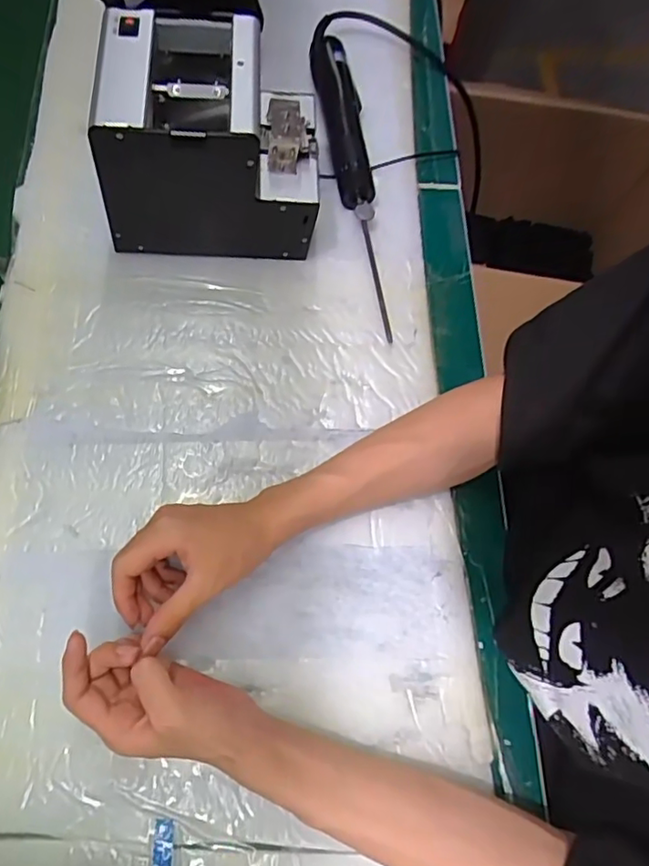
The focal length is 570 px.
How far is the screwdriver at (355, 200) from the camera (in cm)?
55.6
